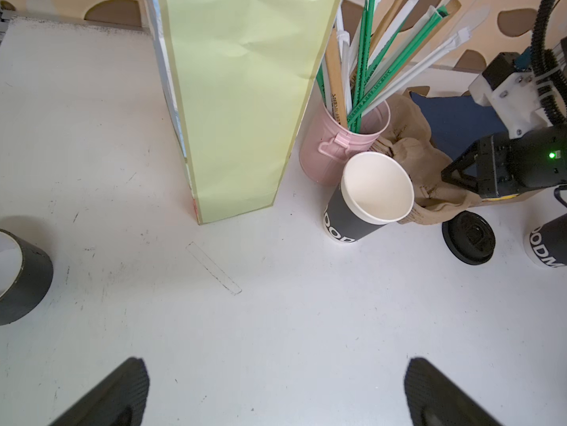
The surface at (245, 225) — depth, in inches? About 14.8 in from the camera.
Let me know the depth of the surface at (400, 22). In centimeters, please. About 30.5 cm.
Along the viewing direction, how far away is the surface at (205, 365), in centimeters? Around 29.5 cm.
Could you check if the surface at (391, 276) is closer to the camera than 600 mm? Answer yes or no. Yes.
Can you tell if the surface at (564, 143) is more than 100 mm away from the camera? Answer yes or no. Yes.
